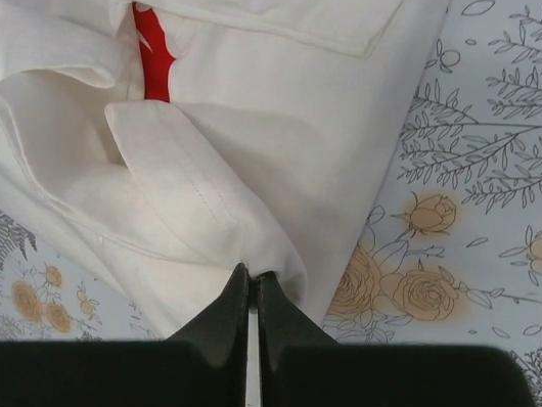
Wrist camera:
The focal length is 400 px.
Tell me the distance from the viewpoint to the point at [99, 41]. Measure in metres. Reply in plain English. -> Its depth is about 0.191 metres.
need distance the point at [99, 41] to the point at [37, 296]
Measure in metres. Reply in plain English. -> The distance is about 0.241 metres.
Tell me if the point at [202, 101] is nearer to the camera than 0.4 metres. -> yes
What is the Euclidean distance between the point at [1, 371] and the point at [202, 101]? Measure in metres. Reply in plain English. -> It's about 0.185 metres.
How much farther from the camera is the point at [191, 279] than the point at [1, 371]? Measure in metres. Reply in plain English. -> 0.141 metres.
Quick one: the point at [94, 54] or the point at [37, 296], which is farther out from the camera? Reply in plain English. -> The point at [37, 296], it's more distant.
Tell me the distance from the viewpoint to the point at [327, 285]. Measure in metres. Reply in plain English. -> I'd estimate 0.200 metres.
